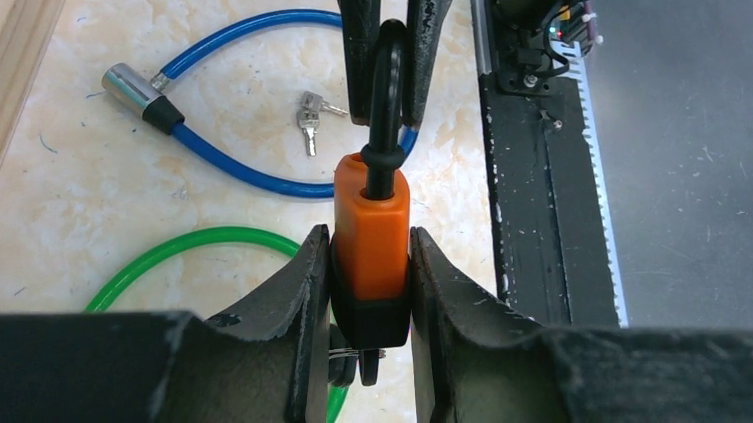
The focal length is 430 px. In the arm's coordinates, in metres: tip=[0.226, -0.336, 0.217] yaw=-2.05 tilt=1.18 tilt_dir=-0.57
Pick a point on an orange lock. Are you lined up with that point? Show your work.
Orange lock: at (373, 222)
Where the gripper would land if it went straight down: (373, 239)
Error right in the image ≈ -0.010 m
Error up in the image ≈ -0.004 m
Image right, in the arm's axes = (cos(yaw), sin(yaw)) = (cos(-2.05), sin(-2.05)) = (-0.461, -0.887)
Image up, in the arm's axes = (-sin(yaw), cos(yaw)) = (0.887, -0.461)
Move = error right × image right + error up × image up = -0.010 × (-0.461, -0.887) + (-0.004) × (0.887, -0.461) = (0.001, 0.011) m
New position = tip + move = (0.226, -0.336) + (0.001, 0.011) = (0.227, -0.325) m
Distance to move = √(0.001² + 0.011²) = 0.011 m
Lined up (within 0.02 m)? 0.011 < 0.02, so yes
